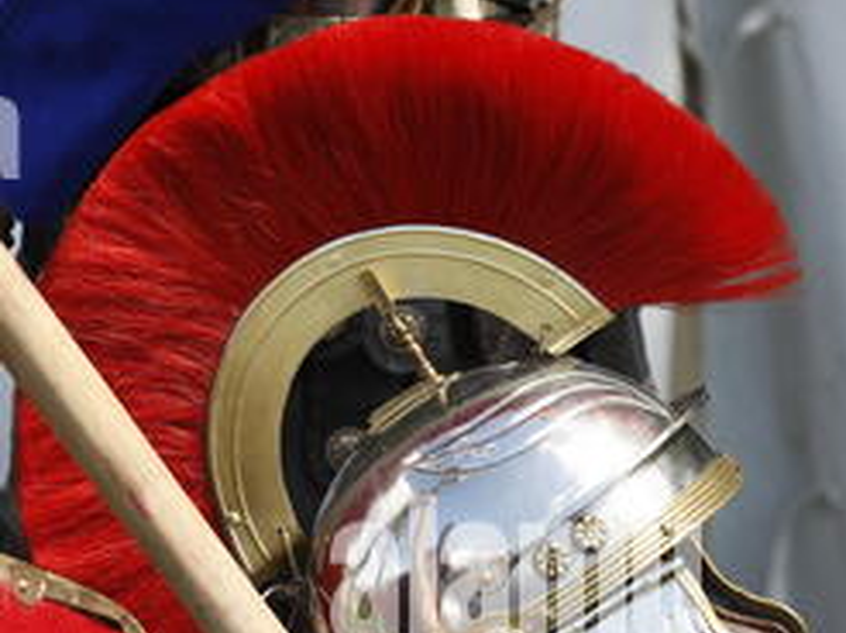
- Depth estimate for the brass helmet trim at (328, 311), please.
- 2.56 metres
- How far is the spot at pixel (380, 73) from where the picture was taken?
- 2.52 metres
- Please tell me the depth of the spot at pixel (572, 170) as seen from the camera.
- 2.57 metres
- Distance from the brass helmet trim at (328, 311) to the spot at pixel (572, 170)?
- 0.16 metres
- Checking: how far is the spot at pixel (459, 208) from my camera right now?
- 2.58 metres
